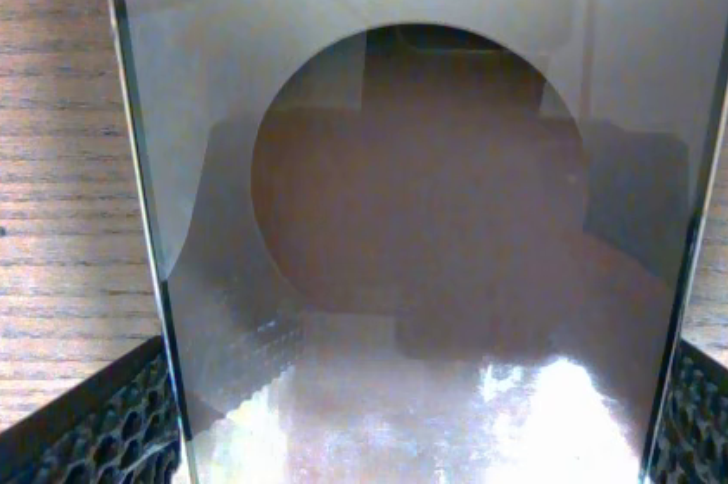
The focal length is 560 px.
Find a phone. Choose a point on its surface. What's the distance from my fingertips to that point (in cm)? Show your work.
Where the fingertips would meet: pixel (415, 372), depth ≈ 9.5 cm
Phone: pixel (429, 35), depth ≈ 7.2 cm
Forward = object depth - fingertip depth = 7.2 - 9.5 = -2.3 cm
Right of the fingertips ≈ 0.2 cm
Down from the fingertips ≈ -5.1 cm
Distance = sqrt(forward^2 + right^2 + down^2) = sqrt((-2.3)^2 + 0.2^2 + (-5.1)^2) = 5.6 cm
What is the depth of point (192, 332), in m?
0.085
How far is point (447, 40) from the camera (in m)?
0.072
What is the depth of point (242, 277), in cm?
8.3
